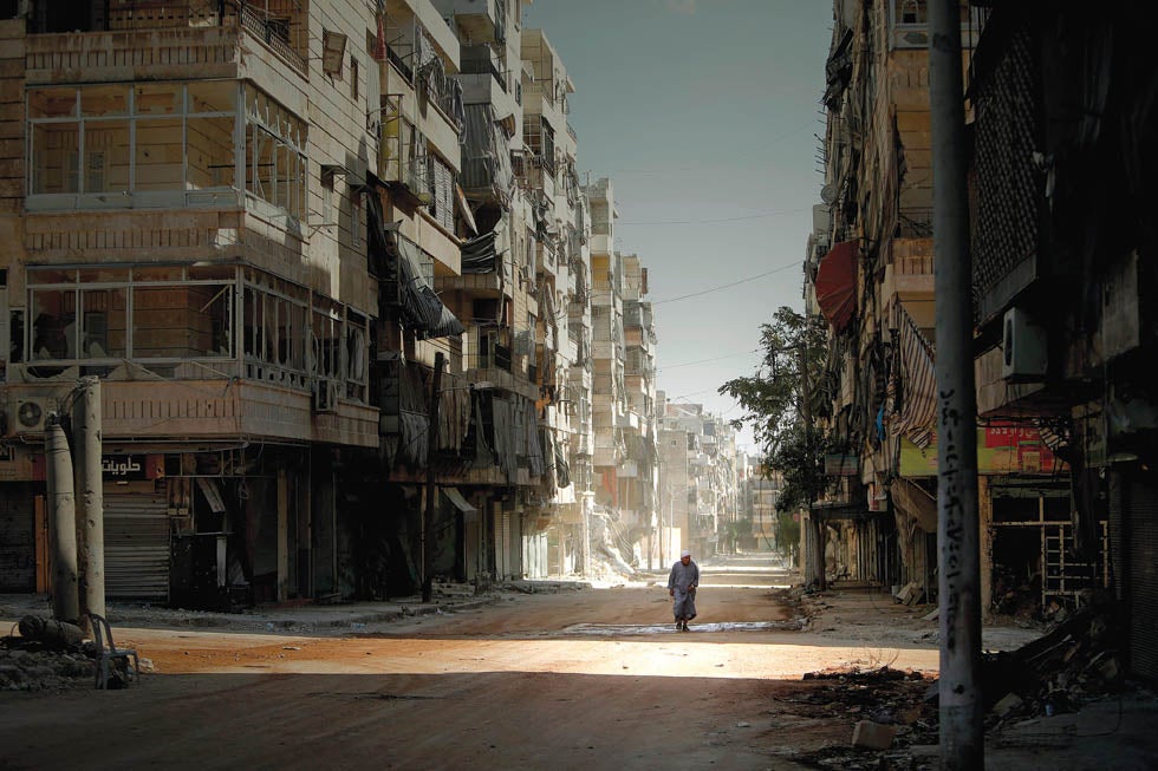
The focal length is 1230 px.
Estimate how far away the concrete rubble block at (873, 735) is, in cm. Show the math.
Edge pixels: (852, 735), (895, 735)
Actual size ≈ 34.4 cm
Apparent size = 895 − 852 = 43 px
Depth = focal length × actual size ÷ apparent size = 1230 × 34.4 ÷ 43 = 984.0 cm
